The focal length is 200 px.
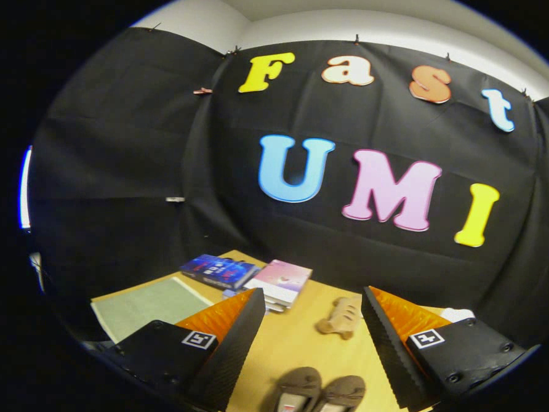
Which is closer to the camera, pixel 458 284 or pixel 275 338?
pixel 275 338

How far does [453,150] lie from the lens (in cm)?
53.6

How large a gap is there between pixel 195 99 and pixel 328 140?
910mm

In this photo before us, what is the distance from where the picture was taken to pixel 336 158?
2.543ft

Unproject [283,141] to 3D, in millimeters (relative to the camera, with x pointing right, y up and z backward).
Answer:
(31, 334, -882)

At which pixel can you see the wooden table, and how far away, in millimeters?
(300, 343), 425 millimeters

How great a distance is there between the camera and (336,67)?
2.388ft

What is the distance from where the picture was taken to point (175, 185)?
1118mm

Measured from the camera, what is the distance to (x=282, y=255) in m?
0.954

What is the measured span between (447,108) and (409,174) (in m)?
0.412

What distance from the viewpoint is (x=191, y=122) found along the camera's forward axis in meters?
1.084

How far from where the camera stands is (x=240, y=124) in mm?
1004

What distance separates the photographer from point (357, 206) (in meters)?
0.750

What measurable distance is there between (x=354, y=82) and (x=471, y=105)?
568mm

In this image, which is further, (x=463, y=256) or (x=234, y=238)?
(x=234, y=238)

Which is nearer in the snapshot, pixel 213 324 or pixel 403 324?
pixel 403 324

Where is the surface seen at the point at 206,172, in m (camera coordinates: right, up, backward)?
(-0.412, 0.222, -1.146)

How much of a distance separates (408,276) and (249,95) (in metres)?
1.301
